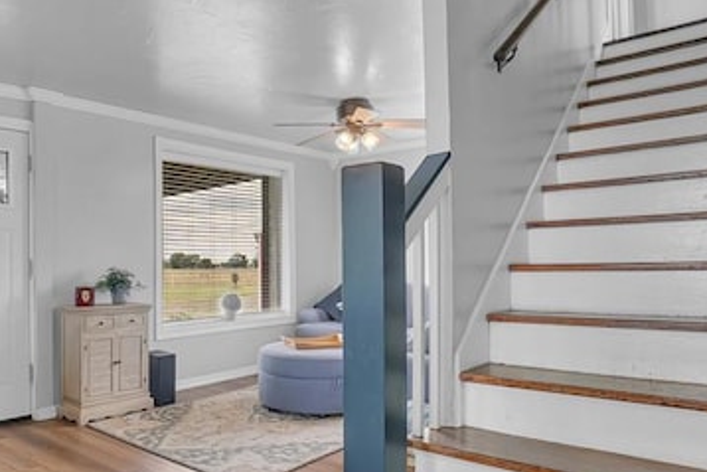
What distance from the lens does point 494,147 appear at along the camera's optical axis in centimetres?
223

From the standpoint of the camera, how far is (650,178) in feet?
7.63

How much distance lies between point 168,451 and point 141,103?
2.66 metres

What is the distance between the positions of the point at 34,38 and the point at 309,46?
1.58 meters

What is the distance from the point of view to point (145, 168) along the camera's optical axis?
4522 mm

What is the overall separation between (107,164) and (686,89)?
3.68 m

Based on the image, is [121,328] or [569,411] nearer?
[569,411]

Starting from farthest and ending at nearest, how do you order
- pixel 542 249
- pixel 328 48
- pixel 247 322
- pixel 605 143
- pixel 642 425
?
1. pixel 247 322
2. pixel 328 48
3. pixel 605 143
4. pixel 542 249
5. pixel 642 425

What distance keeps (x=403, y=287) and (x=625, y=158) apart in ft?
4.86

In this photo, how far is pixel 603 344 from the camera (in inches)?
74.1

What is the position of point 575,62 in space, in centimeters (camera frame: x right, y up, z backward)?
(110, 89, -319)

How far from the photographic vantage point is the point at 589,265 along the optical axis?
6.95 feet

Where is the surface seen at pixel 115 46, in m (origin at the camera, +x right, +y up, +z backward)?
(-1.40, 1.11, -3.12)

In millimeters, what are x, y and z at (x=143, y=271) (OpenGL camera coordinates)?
(-1776, -300, -4451)

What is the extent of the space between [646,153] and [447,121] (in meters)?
1.03

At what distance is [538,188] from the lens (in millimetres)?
2571

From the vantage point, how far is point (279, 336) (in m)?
5.80

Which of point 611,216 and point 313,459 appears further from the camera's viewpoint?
point 313,459

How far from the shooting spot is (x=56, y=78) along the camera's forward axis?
3.54 metres

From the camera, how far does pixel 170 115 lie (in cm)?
463

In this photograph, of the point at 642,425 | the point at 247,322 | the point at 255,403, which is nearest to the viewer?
the point at 642,425

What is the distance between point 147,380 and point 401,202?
3.16 m

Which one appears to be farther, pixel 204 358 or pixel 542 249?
pixel 204 358
